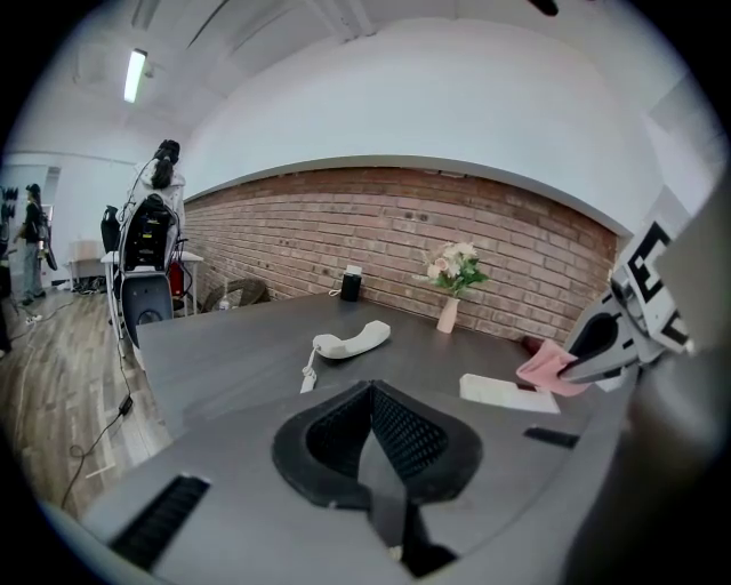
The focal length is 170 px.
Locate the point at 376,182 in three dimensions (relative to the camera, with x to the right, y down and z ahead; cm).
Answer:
(3.9, -57.6, 79.0)

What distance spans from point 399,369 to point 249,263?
1374 mm

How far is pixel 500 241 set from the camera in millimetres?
627

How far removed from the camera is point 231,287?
1.051 m

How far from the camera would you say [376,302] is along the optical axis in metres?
0.853

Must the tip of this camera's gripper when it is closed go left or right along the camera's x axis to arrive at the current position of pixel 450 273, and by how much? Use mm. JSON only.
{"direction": "right", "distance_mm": 254}

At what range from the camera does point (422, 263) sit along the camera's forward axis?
761 mm

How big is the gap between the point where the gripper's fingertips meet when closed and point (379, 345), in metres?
0.309

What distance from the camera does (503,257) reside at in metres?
0.631

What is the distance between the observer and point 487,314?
678 mm

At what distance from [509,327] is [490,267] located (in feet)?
0.940

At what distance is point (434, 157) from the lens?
56.2 cm

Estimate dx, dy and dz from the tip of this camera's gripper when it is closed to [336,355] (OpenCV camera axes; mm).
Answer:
(-64, 54, 176)

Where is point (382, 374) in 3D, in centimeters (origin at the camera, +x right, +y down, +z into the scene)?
(2.5, 14.7, 29.7)

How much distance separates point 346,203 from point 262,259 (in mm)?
749

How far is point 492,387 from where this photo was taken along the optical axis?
18.8 centimetres

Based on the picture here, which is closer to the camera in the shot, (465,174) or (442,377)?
(442,377)

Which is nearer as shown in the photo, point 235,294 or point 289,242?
point 289,242

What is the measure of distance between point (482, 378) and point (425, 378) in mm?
122

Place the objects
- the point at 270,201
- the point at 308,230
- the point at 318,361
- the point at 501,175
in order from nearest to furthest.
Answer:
the point at 318,361, the point at 501,175, the point at 308,230, the point at 270,201

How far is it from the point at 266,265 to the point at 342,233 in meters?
0.637

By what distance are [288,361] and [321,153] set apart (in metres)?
0.974

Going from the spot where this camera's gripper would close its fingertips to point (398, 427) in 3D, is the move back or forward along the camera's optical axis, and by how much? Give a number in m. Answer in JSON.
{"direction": "back", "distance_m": 0.039}

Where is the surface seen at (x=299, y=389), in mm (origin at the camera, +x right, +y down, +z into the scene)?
(-98, 135, 217)

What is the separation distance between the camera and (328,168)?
0.840 metres

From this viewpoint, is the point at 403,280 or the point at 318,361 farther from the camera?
the point at 403,280

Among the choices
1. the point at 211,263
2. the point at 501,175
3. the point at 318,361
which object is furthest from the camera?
the point at 211,263
